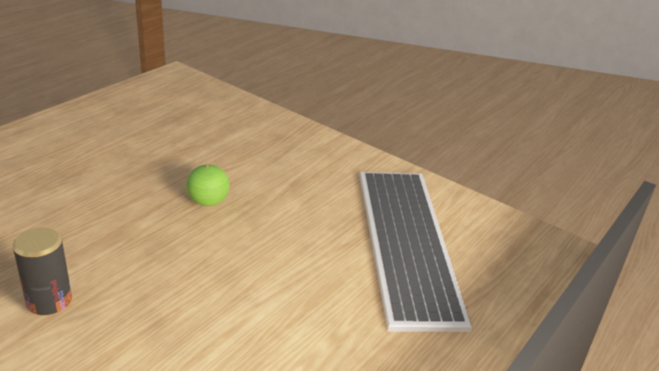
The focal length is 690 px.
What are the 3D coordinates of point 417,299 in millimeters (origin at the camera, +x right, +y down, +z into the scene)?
(140, 182, 1093)

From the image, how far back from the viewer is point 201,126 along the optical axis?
5.047ft

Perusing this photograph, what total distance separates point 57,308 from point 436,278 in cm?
59.6

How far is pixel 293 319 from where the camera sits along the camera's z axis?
1.06 m

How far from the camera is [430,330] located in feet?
3.46

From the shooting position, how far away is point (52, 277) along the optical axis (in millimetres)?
993

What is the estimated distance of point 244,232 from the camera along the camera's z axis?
1.23 metres

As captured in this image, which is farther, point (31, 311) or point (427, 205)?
point (427, 205)

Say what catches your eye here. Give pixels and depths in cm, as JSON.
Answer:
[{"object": "can", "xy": [43, 271], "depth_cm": 97.8}, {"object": "keyboard", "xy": [411, 256], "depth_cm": 118.3}]

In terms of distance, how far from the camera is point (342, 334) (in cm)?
104.2

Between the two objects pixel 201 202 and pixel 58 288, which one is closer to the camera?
pixel 58 288

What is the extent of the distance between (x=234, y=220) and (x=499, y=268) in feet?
1.58

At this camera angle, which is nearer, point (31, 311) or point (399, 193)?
point (31, 311)

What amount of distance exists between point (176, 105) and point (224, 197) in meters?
0.43

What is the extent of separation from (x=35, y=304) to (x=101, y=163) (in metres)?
0.43

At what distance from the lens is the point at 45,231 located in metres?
1.00

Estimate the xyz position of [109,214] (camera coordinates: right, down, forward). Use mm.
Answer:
(-398, 53, 1245)

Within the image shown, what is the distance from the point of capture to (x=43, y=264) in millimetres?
973
